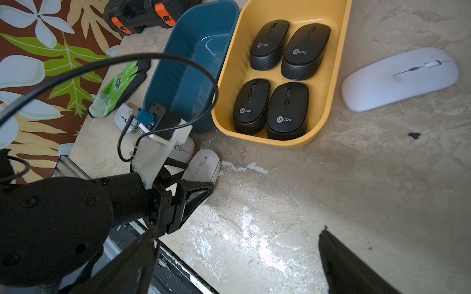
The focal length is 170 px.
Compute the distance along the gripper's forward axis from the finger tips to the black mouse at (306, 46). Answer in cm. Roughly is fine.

The gripper's remaining advance to be level with the black mouse at (306, 46) is 23 centimeters.

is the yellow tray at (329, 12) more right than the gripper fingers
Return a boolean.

True

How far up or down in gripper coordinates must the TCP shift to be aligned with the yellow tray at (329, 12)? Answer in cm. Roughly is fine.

The up/down move of the end effector in its own frame that lines it up with the yellow tray at (329, 12) is 15 centimeters up.

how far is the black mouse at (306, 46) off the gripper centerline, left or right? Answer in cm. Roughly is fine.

The lateral move that lines the hand up with the black mouse at (306, 46) is 11 centimeters right.

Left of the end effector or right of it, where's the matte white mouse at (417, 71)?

The side of the gripper that the matte white mouse at (417, 71) is on is the right.

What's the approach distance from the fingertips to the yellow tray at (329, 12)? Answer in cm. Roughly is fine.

Ignoring sideways offset, the yellow tray at (329, 12) is ahead of the fingertips along the gripper's axis by 26 centimeters.

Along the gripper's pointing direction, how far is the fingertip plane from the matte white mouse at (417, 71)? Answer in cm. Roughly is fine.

The along-axis distance from the fingertips to the matte white mouse at (417, 71) works out to 15 centimeters.

